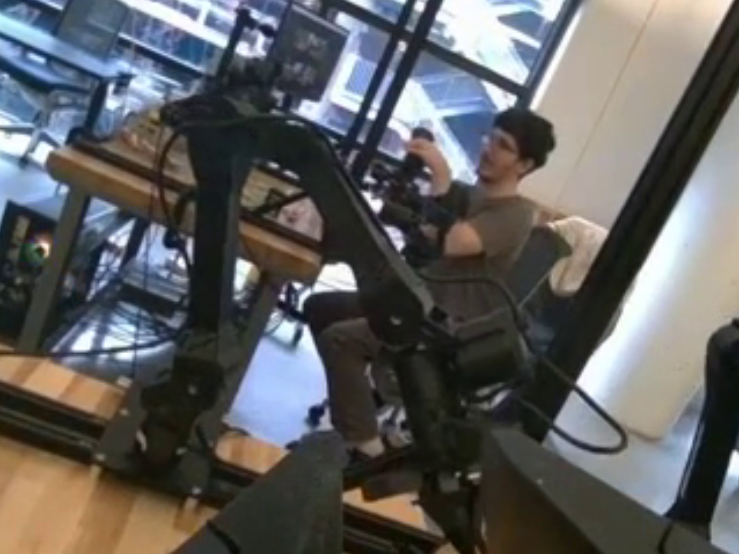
Query: Please tell me the depth of point (640,77) as seen from the camera. (in metres)
Result: It's about 4.32 m away.
Query: Tell me the distance from the camera to point (457,114). (in metres)
Result: It's roughly 4.61 m from the lens.
Query: Is point (610,365) more than 2 m from where the picture was taken? (yes/no)
Result: yes
Query: How far back from the lens is point (710,251) in metres?
Result: About 4.18 m.
Query: Determine the distance from point (610,365) to point (640,77). (in metres)
Result: Looks like 1.63 m.
Query: how far away is point (710,251) from point (98,263)
(in metres)
Result: Estimated: 3.21 m.
Query: Find the depth of point (98,263). (in metres)
Result: It's roughly 2.77 m from the lens.
